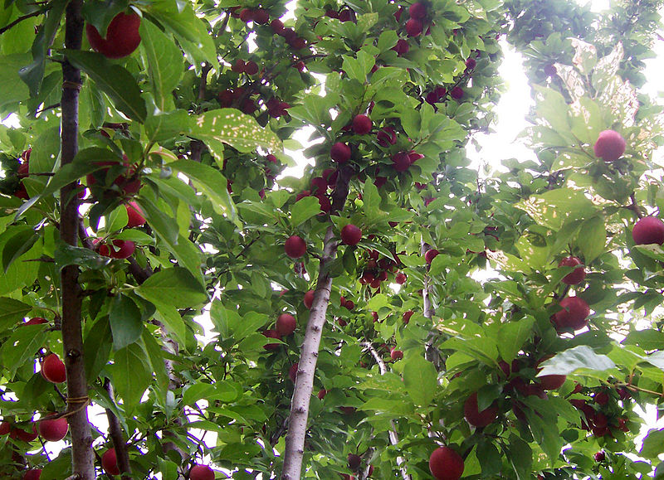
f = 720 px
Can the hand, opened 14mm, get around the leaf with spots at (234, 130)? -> no
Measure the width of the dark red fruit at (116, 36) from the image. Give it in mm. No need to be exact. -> 44mm
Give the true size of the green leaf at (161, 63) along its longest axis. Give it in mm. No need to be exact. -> 70mm
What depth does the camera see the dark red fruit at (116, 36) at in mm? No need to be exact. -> 596mm
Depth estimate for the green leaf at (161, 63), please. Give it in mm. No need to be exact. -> 566mm
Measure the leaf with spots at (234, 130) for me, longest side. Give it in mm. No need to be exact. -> 77mm
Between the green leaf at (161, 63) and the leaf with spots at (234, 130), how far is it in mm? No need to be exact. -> 81mm
